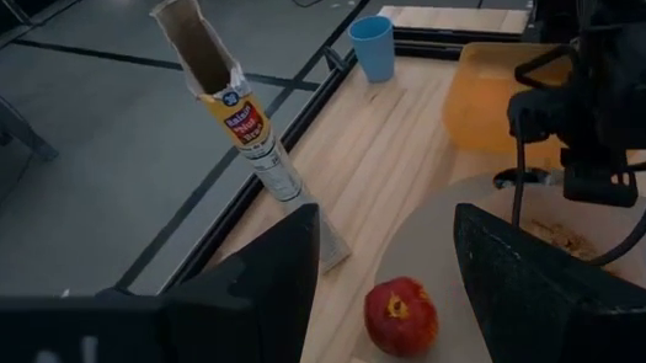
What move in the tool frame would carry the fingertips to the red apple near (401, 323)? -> right by 3.1 centimetres, down by 21.8 centimetres, forward by 20.0 centimetres
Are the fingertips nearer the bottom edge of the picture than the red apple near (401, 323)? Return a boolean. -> false
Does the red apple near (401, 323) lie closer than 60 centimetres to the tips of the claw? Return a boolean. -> true
